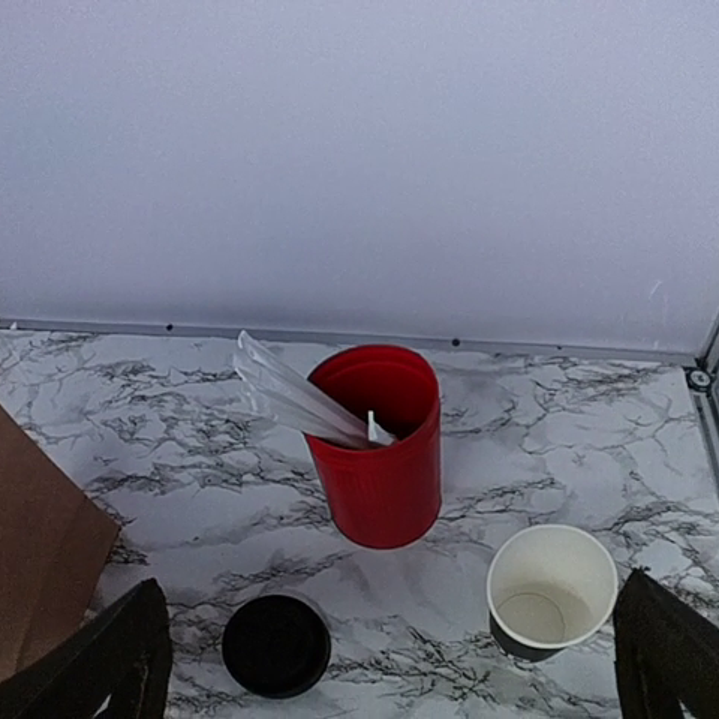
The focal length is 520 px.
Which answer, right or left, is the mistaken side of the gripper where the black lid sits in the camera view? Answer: right
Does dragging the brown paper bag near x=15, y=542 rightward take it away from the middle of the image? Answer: no
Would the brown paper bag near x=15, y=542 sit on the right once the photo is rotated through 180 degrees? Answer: yes
